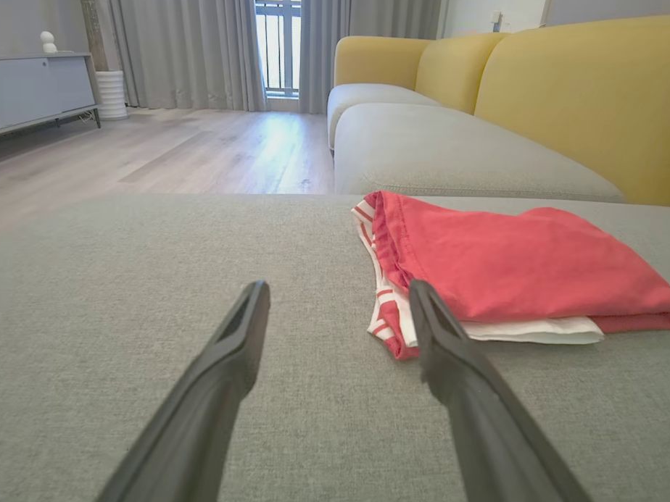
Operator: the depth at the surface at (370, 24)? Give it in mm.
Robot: Roughly 3268 mm.
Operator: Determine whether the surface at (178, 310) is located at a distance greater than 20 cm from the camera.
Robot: Yes.
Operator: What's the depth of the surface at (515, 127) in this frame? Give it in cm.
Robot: Roughly 121.9 cm.
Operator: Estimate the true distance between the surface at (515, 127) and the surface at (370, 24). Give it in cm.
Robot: Roughly 264.5 cm.
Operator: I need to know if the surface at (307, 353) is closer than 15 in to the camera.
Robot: Yes.
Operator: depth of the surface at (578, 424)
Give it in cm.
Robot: Roughly 18.0 cm.
